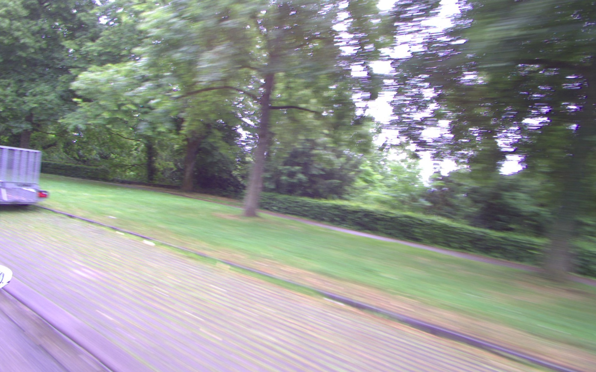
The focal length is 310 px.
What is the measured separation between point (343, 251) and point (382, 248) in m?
2.15

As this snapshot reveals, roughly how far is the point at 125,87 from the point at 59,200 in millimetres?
4622

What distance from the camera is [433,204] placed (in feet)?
58.7

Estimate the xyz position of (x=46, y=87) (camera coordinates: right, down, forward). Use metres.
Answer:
(-13.79, -5.63, 16.70)

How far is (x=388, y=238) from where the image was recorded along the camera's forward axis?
14906mm

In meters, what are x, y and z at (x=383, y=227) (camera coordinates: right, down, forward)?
(4.29, 1.61, 15.65)

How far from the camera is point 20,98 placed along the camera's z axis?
52.4ft

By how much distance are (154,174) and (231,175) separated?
8.16 metres

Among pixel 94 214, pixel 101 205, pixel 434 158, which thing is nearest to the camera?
pixel 94 214

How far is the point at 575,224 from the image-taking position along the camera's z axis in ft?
20.2

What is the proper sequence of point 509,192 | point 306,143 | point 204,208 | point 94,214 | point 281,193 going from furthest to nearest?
point 281,193 → point 306,143 → point 509,192 → point 204,208 → point 94,214

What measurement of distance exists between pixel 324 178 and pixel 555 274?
14.4 metres

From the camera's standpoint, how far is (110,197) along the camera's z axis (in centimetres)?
1263

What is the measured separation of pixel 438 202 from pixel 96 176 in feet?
85.9

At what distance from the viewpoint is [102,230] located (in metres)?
7.03

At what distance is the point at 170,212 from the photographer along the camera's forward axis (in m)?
9.76

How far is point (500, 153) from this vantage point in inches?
364

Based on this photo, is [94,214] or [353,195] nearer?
[94,214]

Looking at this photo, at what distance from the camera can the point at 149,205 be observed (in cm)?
1082

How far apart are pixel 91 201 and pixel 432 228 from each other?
13.9 meters

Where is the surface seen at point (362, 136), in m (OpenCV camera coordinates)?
(2.57, -2.26, 12.50)

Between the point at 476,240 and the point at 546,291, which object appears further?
the point at 476,240
